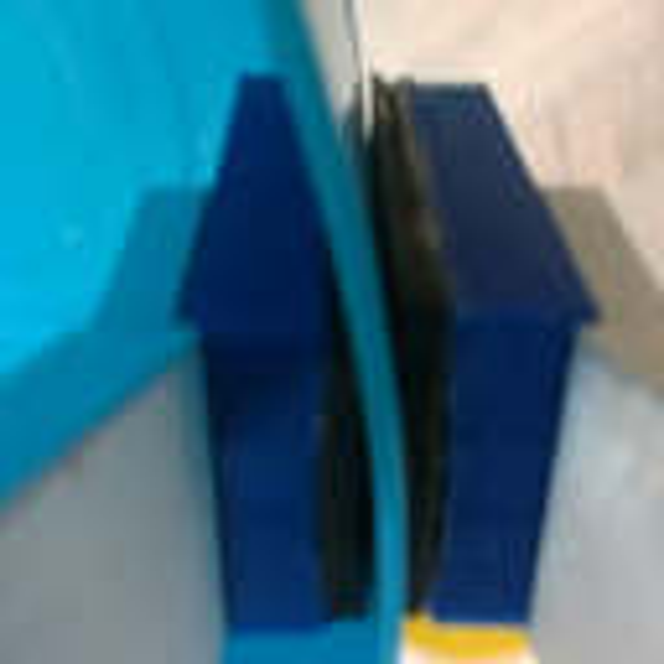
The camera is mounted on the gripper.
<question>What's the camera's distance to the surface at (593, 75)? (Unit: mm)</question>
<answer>244</answer>
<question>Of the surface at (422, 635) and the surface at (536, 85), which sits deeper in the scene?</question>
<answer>surface at (422, 635)</answer>
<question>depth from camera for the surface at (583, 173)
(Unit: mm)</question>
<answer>260</answer>
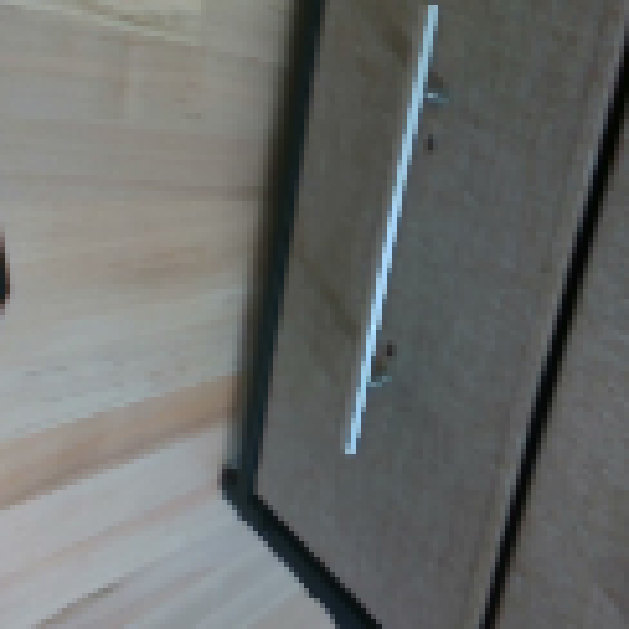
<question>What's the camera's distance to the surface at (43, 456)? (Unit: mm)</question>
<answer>412</answer>
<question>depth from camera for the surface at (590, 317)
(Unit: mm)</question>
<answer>349</answer>
